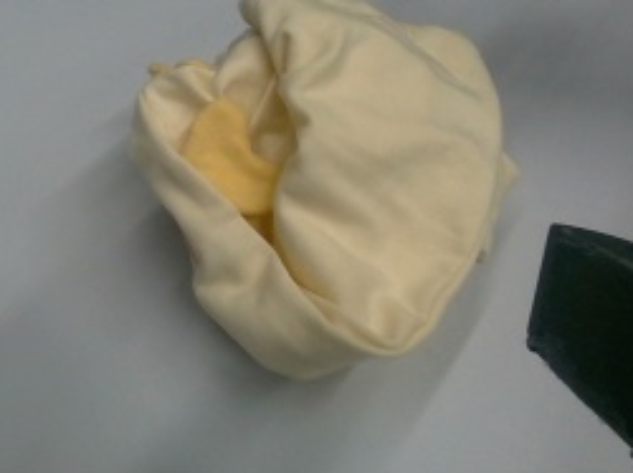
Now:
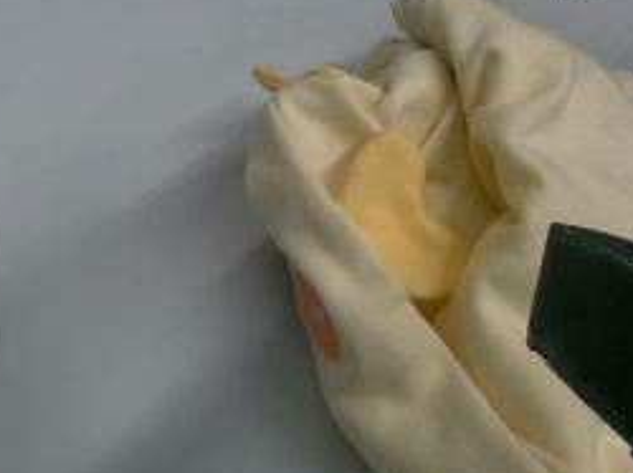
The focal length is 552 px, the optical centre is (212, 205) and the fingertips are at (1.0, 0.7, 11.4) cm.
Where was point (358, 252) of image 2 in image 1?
[198, 187]
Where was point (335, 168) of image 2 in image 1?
[185, 132]
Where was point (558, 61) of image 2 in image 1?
[334, 33]
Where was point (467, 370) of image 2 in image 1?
[280, 256]
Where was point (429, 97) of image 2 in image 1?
[253, 71]
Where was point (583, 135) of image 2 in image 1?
[357, 83]
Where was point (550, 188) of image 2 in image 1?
[315, 124]
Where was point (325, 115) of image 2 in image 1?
[176, 95]
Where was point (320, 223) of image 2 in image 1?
[171, 171]
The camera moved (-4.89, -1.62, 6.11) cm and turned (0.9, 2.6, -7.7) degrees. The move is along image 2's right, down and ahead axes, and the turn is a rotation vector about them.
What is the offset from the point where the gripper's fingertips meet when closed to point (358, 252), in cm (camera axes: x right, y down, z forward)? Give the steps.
In image 1: (198, 187)
Lens distortion: small
With the camera's turn undone = (198, 187) rotated by (-0.9, -2.6, 7.7) degrees = (175, 192)
Shift in x = 175 - 358 = -183 px
Pixels from centre = 175 - 212 = -37 px
Depth = (focal length * move right - pixels from centre * move ahead) / shift = (552 * (-4.89) - (-37) * 6.11) / (-183) = (-2699.28 - (-226.07)) / (-183) = -2473.21 / (-183) = 13.5 cm
Right of the camera = (x - centre x) * depth / focal length = (358 - 212) * 13.5 / 552 = 3.6 cm
Down from the camera = (y - centre y) * depth / focal length = (252 - 205) * 13.5 / 552 = 1.1 cm
Offset = (right, down, depth) - fingertips = (3.6, 1.1, 13.5) - (1.0, 0.7, 11.4) = (2.6, 0.4, 2.1) cm
Would the fingertips close on that exact spot? no
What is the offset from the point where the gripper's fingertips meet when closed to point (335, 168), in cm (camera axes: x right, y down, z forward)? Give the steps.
In image 1: (185, 132)
Lens distortion: small
With the camera's turn undone = (185, 132) rotated by (-0.9, -2.6, 7.7) degrees = (169, 136)
Shift in x = 169 - 335 = -166 px
Pixels from centre = 169 - 212 = -43 px
Depth = (focal length * move right - pixels from centre * move ahead) / shift = (552 * (-4.89) - (-43) * 6.11) / (-166) = (-2699.28 - (-262.73)) / (-166) = -2436.55 / (-166) = 14.7 cm
Right of the camera = (x - centre x) * depth / focal length = (335 - 212) * 14.7 / 552 = 3.3 cm
Down from the camera = (y - centre y) * depth / focal length = (168 - 205) * 14.7 / 552 = -1.0 cm
Offset = (right, down, depth) - fingertips = (3.3, -1.0, 14.7) - (1.0, 0.7, 11.4) = (2.3, -1.7, 3.3) cm
Would the fingertips close on that exact spot? no
